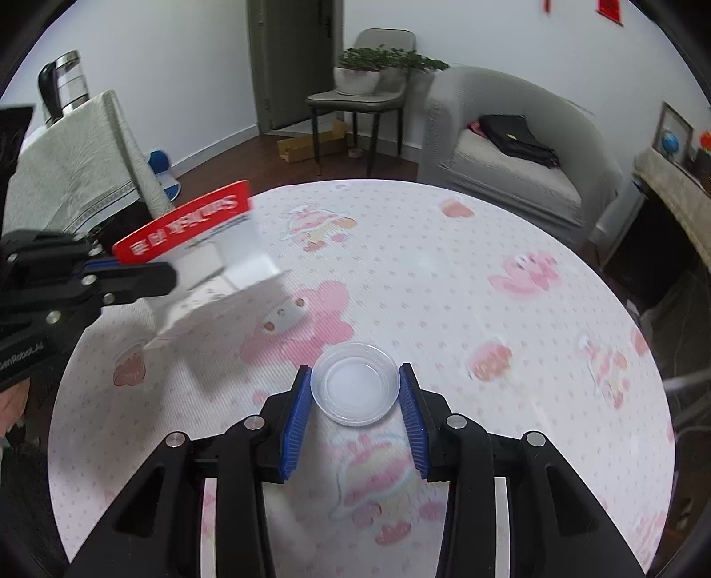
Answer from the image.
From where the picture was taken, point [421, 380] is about 13.0 cm away.
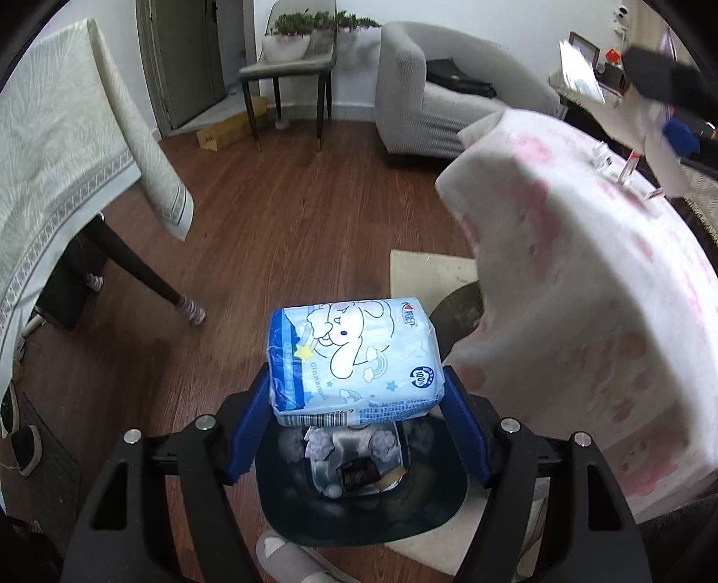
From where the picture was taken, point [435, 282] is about 73.8 cm away.
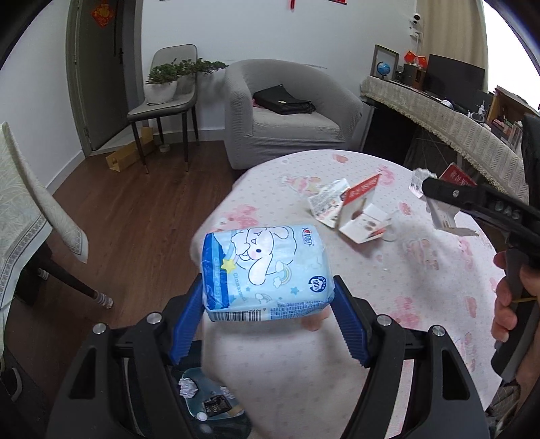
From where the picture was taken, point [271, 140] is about 95.1 cm away.
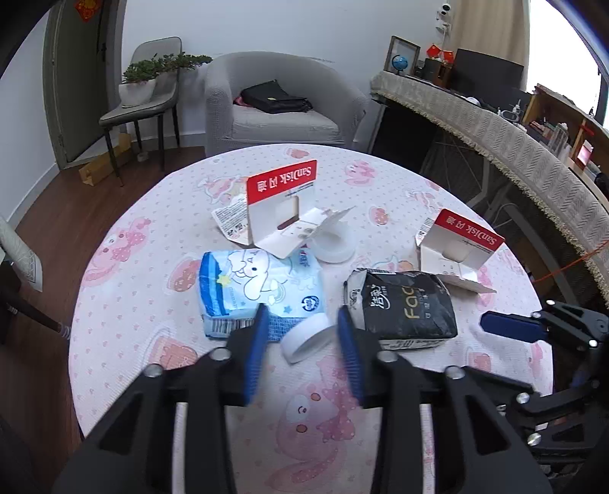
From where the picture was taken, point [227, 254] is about 14.4 cm away.
